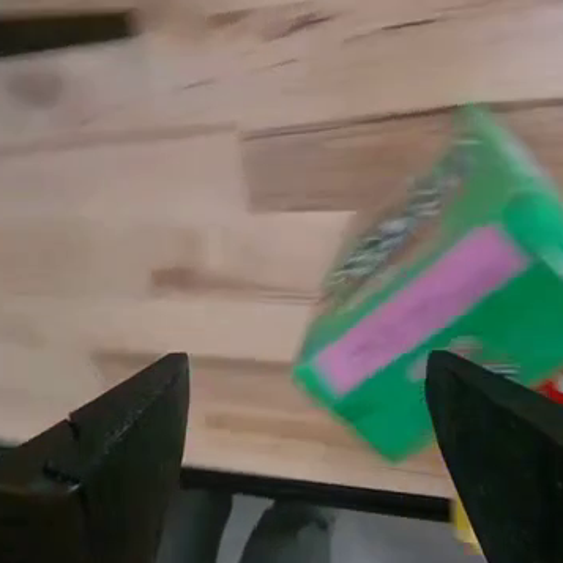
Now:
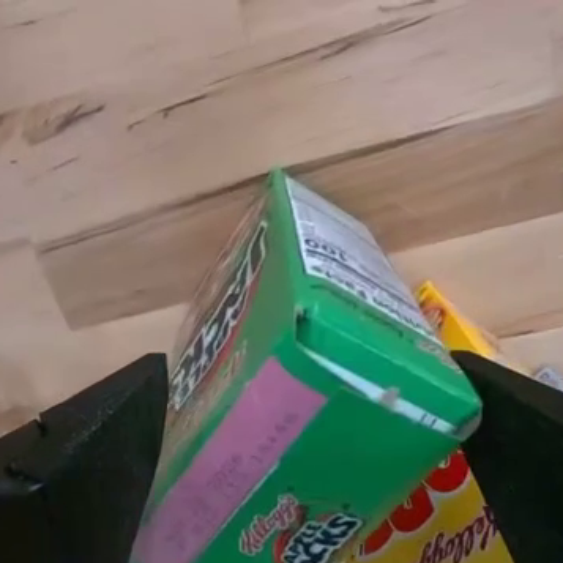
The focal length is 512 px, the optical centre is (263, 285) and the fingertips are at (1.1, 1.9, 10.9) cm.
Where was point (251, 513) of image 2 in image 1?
[425, 348]
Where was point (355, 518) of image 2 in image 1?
[518, 370]
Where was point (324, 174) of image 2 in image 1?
[523, 116]
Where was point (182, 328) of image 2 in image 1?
[345, 232]
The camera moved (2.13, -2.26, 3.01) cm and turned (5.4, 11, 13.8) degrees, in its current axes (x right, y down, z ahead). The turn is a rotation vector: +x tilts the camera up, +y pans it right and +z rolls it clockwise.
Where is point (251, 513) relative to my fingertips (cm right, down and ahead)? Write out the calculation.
Match in image 1: (425, 348)
Lens distortion: small
Corrected for the turn = (425, 348) rotated by (-5.4, -11, -13.8) degrees = (340, 366)
Disparity in y = 366 − 513 = -147 px
Pixels from centre = 366 − 285 = 81 px
Depth = (focal length × move down − pixels from centre × move ahead) / disparity = (512 × (-2.26) − 81 × 3.01) / (-147) = (-1157.12 − 243.81) / (-147) = -1400.93 / (-147) = 9.5 cm
Right of the camera = (x − centre x) × depth / focal length = (251 − 263) × 9.5 / 512 = -0.2 cm
Down from the camera = (y − centre y) × depth / focal length = (513 − 285) × 9.5 / 512 = 4.2 cm
From the fingertips = (right, down, depth) − fingertips = (-0.2, 4.2, 9.5) − (1.1, 1.9, 10.9) = (-1.3, 2.3, -1.4) cm
Between the fingers? maybe
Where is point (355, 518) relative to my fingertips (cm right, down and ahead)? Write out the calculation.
Match in image 1: (518, 370)
Lens distortion: small
Corrected for the turn = (518, 370) rotated by (-5.4, -11, -13.8) degrees = (425, 363)
Disparity in y = 363 − 518 = -155 px
Pixels from centre = 363 − 285 = 78 px
Depth = (focal length × move down − pixels from centre × move ahead) / disparity = (512 × (-2.26) − 78 × 3.01) / (-155) = (-1157.12 − 234.78) / (-155) = -1391.9 / (-155) = 9.0 cm
Right of the camera = (x − centre x) × depth / focal length = (355 − 263) × 9.0 / 512 = 1.6 cm
Down from the camera = (y − centre y) × depth / focal length = (518 − 285) × 9.0 / 512 = 4.1 cm
From the fingertips = (right, down, depth) − fingertips = (1.6, 4.1, 9.0) − (1.1, 1.9, 10.9) = (0.5, 2.2, -1.9) cm
Between the fingers? maybe
